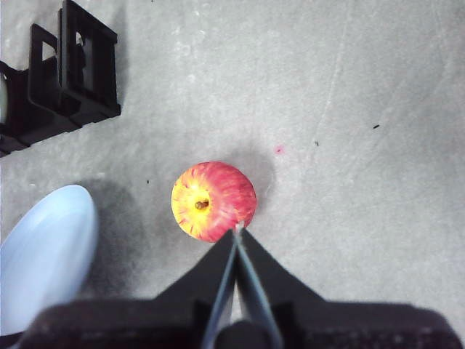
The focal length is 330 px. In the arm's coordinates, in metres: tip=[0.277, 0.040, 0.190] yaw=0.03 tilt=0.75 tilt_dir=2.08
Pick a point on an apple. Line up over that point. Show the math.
Apple: at (213, 201)
Spot straight below the gripper: (316, 254)
Gap right in the picture ≈ -0.072 m
Gap up in the picture ≈ 0.041 m
Picture right, in the arm's axes = (cos(yaw), sin(yaw)) = (cos(0.03), sin(0.03)) = (1.000, 0.030)
Picture up, in the arm's axes = (-sin(yaw), cos(yaw)) = (-0.030, 1.000)
Move = gap right × picture right + gap up × picture up = -0.072 × (1.000, 0.030) + 0.041 × (-0.030, 1.000) = (-0.073, 0.039) m
New position = tip + move = (0.277, 0.040) + (-0.073, 0.039) = (0.204, 0.079) m
Distance to move = √((-0.073)² + 0.039²) = 0.083 m
Lined up before the move (within 0.02 m)? 0.083 ≥ 0.02, so no
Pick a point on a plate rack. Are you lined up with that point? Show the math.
Plate rack: at (68, 68)
Spot straight below the gripper: (316, 254)
Gap right in the picture ≈ -0.240 m
Gap up in the picture ≈ 0.195 m
Picture right, in the arm's axes = (cos(yaw), sin(yaw)) = (cos(0.03), sin(0.03)) = (1.000, 0.030)
Picture up, in the arm's axes = (-sin(yaw), cos(yaw)) = (-0.030, 1.000)
Move = gap right × picture right + gap up × picture up = -0.240 × (1.000, 0.030) + 0.195 × (-0.030, 1.000) = (-0.246, 0.188) m
New position = tip + move = (0.277, 0.040) + (-0.246, 0.188) = (0.031, 0.228) m
Distance to move = √((-0.246)² + 0.188²) = 0.310 m
Lined up (within 0.02 m)? 0.310 ≥ 0.02, so no
